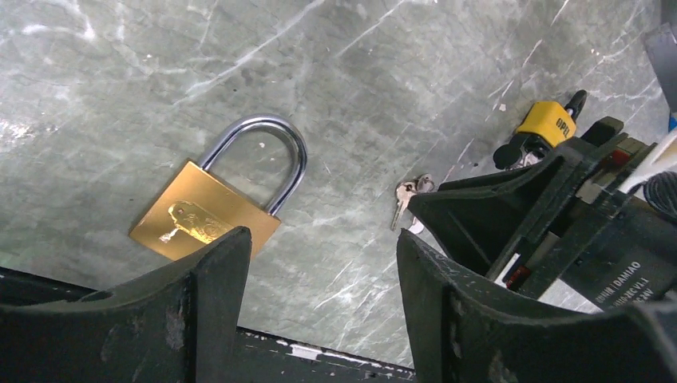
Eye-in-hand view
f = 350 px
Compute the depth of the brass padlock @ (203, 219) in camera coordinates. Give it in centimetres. 18.8 centimetres
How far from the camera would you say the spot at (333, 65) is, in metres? 0.207 metres
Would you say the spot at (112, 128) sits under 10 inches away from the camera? Yes
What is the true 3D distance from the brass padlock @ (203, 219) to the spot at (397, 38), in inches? 6.4 inches
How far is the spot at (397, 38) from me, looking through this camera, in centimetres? 22.1 centimetres
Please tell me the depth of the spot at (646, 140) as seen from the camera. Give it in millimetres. 443 millimetres
